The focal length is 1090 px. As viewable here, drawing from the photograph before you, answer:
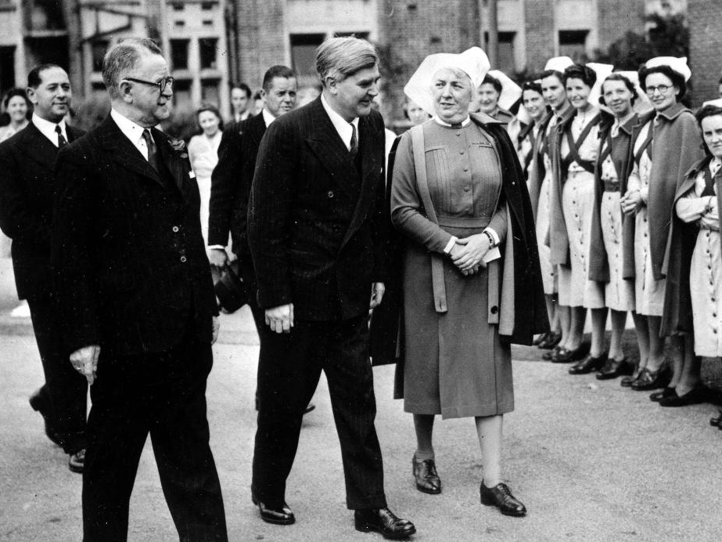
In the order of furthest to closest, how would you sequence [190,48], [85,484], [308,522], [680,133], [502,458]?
1. [190,48]
2. [680,133]
3. [502,458]
4. [308,522]
5. [85,484]

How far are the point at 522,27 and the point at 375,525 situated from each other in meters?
23.4

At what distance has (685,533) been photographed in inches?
183

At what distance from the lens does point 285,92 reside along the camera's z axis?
6430mm

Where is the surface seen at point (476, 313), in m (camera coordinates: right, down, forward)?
(0.56, 0.21, 5.23)

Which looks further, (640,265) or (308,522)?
(640,265)

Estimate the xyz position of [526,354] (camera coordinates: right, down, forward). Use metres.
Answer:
(1.30, 0.66, 8.55)

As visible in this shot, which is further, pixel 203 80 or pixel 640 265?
pixel 203 80

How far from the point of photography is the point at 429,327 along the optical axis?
530 centimetres

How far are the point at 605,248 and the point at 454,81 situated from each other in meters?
3.06

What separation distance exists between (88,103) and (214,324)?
2161cm

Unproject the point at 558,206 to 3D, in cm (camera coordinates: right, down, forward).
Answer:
(150, -49, 827)

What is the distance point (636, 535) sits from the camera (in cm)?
464

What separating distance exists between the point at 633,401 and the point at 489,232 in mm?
2419

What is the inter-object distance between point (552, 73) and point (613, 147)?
1.00 m

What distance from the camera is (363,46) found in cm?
466

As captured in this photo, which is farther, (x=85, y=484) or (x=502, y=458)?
(x=502, y=458)

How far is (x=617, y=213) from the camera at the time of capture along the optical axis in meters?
7.66

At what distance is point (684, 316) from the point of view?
6.71m

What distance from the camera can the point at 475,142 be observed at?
17.2 feet

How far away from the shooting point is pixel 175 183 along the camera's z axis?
13.5 feet

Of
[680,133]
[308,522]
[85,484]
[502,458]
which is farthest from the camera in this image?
[680,133]

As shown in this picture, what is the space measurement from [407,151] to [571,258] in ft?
11.1
